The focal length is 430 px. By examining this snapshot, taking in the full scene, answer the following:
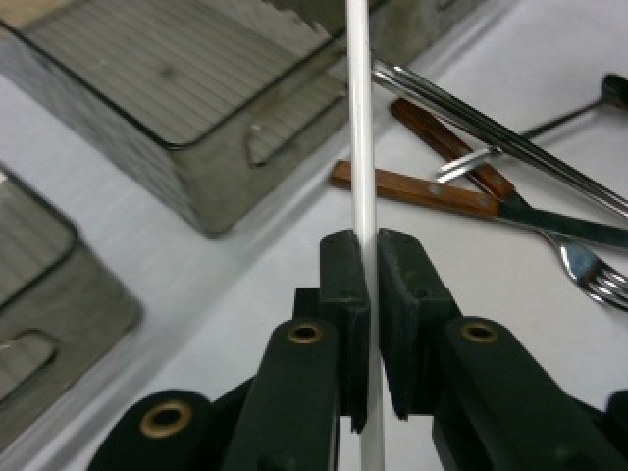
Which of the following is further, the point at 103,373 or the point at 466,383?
the point at 103,373

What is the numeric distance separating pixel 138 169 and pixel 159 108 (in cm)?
7.4

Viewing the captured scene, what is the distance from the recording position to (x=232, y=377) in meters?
0.201

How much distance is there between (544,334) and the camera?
20.9 cm

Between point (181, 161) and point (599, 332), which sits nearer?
point (181, 161)

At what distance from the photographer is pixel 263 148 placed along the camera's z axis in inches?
8.51

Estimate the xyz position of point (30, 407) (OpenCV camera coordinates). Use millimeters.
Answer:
(-118, 72, 180)

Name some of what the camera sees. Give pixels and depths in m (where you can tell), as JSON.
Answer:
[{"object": "long white stick", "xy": [362, 148]}, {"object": "small dark spoon", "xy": [619, 93], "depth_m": 0.282}]

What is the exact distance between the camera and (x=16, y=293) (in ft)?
0.462

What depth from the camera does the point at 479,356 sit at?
0.063m

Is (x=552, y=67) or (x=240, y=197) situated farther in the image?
(x=552, y=67)

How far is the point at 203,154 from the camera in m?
0.181

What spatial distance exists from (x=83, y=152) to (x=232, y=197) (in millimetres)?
119

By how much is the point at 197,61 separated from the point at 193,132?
7.0cm

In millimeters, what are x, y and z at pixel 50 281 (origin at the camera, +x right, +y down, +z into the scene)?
(-90, 16, 148)

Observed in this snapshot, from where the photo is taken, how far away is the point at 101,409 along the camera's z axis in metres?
0.194

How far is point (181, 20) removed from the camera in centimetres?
33.7

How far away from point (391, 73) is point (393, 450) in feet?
0.714
